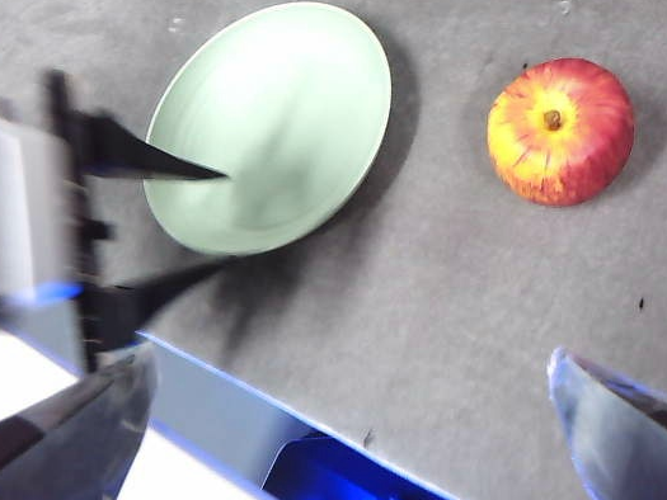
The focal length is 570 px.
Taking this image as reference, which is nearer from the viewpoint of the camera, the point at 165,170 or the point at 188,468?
the point at 165,170

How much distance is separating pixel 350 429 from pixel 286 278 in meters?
0.11

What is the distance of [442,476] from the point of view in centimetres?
30.0

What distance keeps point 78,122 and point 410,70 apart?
0.22 m

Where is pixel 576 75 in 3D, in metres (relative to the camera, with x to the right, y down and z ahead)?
(0.117, -0.084, 0.273)

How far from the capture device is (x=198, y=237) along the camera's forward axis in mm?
413

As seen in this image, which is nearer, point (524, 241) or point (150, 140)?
point (524, 241)

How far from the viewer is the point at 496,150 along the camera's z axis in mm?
291

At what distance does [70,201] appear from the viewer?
0.27 m

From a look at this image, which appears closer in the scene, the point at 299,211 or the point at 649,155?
the point at 649,155

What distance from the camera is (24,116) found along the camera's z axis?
57.3cm

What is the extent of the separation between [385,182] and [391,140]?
1.24 inches

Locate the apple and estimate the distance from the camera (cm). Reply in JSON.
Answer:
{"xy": [562, 131], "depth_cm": 27.3}

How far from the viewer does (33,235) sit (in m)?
0.24

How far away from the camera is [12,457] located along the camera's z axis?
3.32 inches

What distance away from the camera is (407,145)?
0.38 meters

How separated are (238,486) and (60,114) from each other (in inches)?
9.07

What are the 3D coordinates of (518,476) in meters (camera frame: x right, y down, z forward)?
(0.093, 0.114, 0.285)

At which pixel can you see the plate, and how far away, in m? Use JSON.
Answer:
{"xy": [285, 116], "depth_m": 0.434}
